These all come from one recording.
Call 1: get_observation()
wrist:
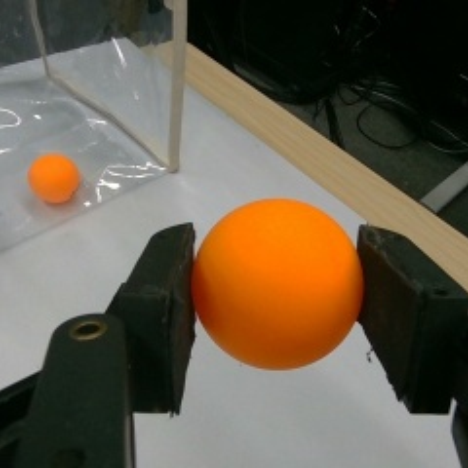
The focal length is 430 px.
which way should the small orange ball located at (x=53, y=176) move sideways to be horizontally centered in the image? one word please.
right
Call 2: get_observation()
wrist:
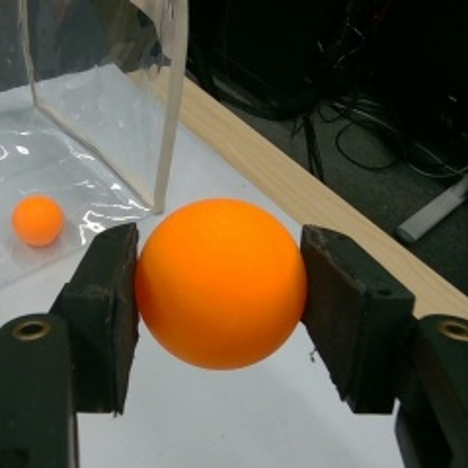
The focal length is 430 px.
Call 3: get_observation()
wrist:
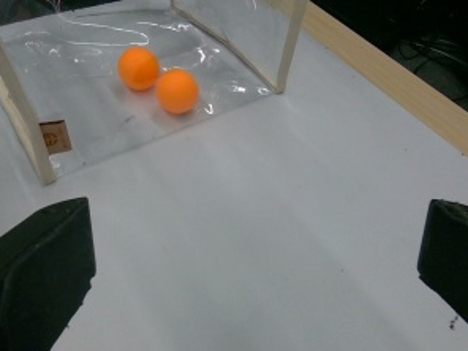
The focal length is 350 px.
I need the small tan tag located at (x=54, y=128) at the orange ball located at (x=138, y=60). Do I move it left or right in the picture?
right
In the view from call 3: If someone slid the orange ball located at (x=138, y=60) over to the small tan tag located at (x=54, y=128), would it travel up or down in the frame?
down
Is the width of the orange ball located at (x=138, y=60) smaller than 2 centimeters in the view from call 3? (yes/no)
no
